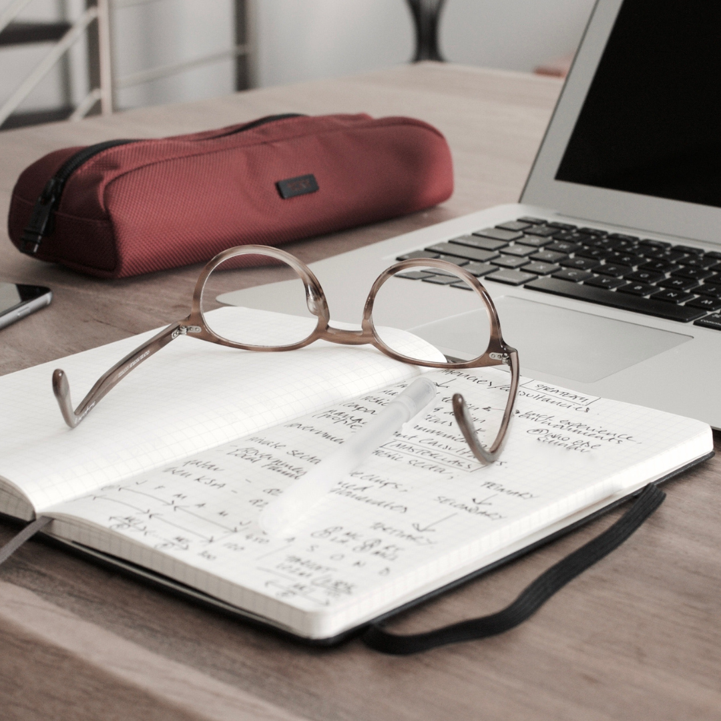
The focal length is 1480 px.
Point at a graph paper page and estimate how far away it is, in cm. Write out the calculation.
Pixel: (378, 501)
Endpoints: (55, 531), (705, 434)
Size in the image = sqrt((705 - 55)^2 + (531 - 434)^2) = 657 px
Actual size ≈ 21.4 cm
Distance = focal length * actual size / size in the image = 1480 * 21.4 / 657 = 48.2 cm
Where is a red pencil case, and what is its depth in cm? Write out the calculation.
Pixel: (224, 189)
Endpoints: (8, 222), (448, 157)
Size in the image = sqrt((448 - 8)^2 + (222 - 157)^2) = 445 px
Actual size ≈ 23.1 cm
Distance = focal length * actual size / size in the image = 1480 * 23.1 / 445 = 76.8 cm
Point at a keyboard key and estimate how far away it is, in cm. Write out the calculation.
Pixel: (617, 299)
Endpoints: (526, 283), (719, 321)
Size in the image = sqrt((719 - 526)^2 + (321 - 283)^2) = 197 px
Actual size ≈ 9.1 cm
Distance = focal length * actual size / size in the image = 1480 * 9.1 / 197 = 68.4 cm
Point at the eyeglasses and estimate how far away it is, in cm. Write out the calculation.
Pixel: (326, 332)
Endpoints: (56, 371), (499, 332)
Size in the image = sqrt((499 - 56)^2 + (371 - 332)^2) = 445 px
Actual size ≈ 17.7 cm
Distance = focal length * actual size / size in the image = 1480 * 17.7 / 445 = 58.9 cm
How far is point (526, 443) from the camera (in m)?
0.518
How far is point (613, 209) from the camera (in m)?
0.801
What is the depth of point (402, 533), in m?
0.462
